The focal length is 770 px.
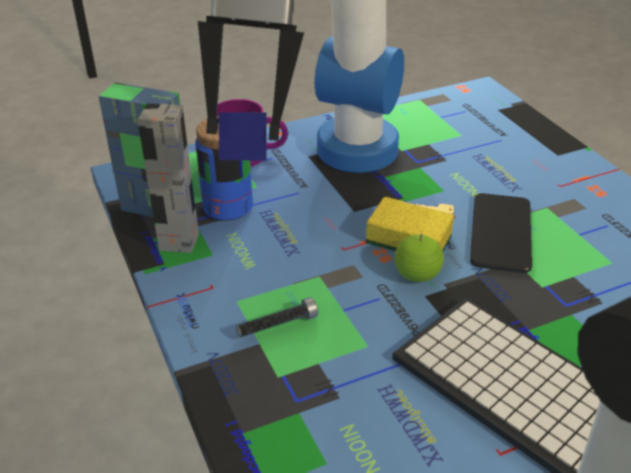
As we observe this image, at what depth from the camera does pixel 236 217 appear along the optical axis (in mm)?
1048

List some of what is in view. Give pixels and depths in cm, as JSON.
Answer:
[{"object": "keyboard", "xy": [506, 383], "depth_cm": 80.0}, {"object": "box", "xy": [169, 176], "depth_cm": 92.8}]

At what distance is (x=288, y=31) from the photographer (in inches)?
30.30

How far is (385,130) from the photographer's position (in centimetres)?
117.6

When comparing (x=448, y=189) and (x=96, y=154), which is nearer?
(x=448, y=189)

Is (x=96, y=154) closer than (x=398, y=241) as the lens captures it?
No

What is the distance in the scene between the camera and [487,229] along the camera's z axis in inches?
40.28

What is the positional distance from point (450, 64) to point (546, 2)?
0.929 metres

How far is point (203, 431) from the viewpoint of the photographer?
775 millimetres

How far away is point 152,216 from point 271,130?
333 mm

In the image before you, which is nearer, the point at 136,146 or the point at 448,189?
the point at 136,146

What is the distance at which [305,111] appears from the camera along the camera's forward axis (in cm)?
302.3

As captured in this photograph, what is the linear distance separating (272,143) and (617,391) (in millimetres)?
855

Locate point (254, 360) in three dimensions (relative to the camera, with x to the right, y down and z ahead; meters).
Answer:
(-0.067, 0.137, 0.851)

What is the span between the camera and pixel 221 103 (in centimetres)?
116.3

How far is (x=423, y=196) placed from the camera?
3.601ft

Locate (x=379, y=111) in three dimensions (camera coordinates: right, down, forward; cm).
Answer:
(9.1, -17.8, 109.6)

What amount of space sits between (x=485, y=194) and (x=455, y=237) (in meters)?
0.105
